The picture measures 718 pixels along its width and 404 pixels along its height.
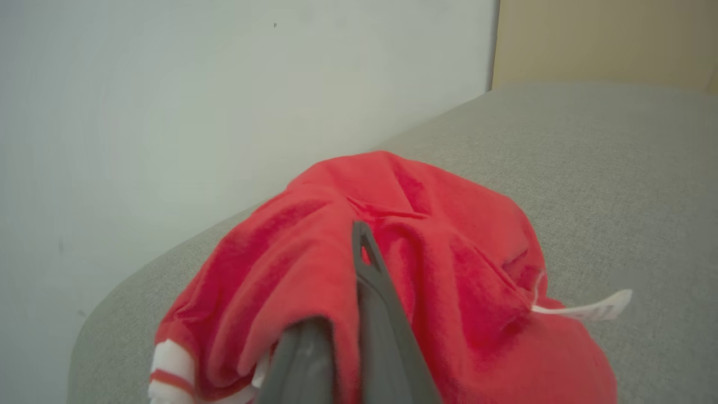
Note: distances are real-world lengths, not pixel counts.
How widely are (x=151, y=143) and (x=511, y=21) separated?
0.80 meters

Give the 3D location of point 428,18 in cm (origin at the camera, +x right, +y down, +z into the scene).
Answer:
(14.2, -43.2, 56.4)

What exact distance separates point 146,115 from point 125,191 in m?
0.10

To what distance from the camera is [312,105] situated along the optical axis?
19.23 inches

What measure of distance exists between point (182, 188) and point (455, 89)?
672mm

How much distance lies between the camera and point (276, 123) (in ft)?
1.50

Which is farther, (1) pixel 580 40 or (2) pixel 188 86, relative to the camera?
(1) pixel 580 40

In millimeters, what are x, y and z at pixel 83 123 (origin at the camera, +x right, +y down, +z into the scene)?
(-315, -114, 295)

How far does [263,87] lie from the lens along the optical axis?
1.389ft

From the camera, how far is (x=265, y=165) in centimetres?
47.2

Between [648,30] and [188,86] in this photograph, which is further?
[648,30]

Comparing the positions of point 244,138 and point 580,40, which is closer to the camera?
point 244,138

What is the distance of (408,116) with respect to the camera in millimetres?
637

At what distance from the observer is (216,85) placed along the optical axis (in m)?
0.38

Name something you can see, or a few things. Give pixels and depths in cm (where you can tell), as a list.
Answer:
- red garment [449, 252]
- pale wall [168, 84]: 33.9 cm
- seat [617, 168]

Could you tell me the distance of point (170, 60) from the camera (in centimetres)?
33.2

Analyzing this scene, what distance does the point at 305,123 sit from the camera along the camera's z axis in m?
0.49

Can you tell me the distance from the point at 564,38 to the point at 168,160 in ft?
2.69
